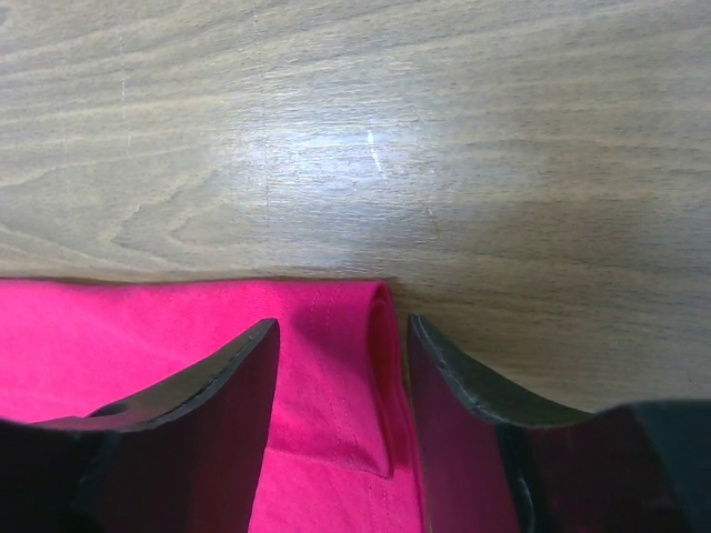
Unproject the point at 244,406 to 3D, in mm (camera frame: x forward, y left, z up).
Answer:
(102, 26, -32)

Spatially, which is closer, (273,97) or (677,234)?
(677,234)

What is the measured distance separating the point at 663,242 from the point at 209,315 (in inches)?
6.27

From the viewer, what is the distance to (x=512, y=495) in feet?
0.183

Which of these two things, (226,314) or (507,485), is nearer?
(507,485)

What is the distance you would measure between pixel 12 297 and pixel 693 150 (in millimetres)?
320

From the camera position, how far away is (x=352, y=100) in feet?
0.470

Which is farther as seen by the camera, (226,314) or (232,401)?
(226,314)

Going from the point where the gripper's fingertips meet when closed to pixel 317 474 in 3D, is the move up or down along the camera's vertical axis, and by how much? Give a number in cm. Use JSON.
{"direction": "down", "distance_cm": 7.1}

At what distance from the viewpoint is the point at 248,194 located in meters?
0.171

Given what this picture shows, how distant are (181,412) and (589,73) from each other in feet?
0.408

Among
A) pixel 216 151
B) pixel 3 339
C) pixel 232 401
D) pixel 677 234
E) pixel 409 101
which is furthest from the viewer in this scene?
pixel 3 339

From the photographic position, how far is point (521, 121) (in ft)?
0.407

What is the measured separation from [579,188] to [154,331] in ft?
0.577

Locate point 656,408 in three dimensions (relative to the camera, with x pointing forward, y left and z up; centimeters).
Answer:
(3.3, -2.3, -1.1)

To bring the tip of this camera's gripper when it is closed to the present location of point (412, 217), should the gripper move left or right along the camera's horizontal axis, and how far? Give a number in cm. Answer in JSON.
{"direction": "right", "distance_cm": 2.3}

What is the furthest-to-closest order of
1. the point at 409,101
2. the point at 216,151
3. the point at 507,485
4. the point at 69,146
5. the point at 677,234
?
the point at 69,146 > the point at 216,151 > the point at 409,101 > the point at 677,234 > the point at 507,485

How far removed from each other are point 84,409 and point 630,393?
274mm

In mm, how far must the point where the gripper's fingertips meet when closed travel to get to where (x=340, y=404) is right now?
35

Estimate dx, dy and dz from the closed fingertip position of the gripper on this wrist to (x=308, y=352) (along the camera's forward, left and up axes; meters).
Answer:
(0.016, 0.013, -0.012)

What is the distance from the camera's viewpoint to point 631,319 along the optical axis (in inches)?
4.93

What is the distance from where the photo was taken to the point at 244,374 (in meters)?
0.102

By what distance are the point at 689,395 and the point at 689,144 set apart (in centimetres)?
7.0

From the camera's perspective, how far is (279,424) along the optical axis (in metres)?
0.181

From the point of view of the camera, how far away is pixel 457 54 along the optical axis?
12.7cm

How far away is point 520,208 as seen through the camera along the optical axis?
0.427ft

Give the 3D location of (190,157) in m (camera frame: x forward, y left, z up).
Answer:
(0.179, 0.068, 0.046)
